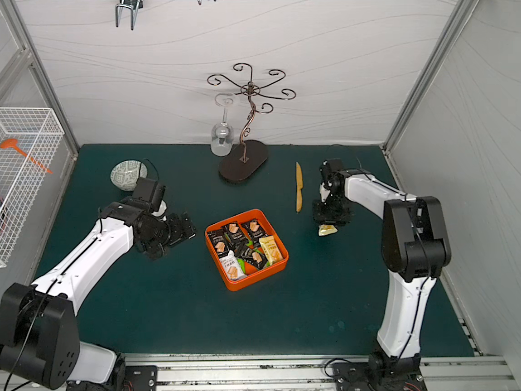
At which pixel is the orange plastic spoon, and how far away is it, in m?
(8, 143), 0.793 m
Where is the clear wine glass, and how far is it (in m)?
(223, 136), 0.972 m
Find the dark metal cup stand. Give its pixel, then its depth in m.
(247, 156), 1.166 m
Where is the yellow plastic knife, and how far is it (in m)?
(299, 177), 1.144 m
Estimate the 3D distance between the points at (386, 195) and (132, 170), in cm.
80.0
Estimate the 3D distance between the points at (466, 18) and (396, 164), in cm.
52.2
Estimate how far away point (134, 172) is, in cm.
113.8
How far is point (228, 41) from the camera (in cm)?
95.4
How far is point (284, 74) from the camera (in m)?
0.977
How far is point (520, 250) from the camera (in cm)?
73.7
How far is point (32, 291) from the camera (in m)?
0.442
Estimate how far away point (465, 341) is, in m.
0.813
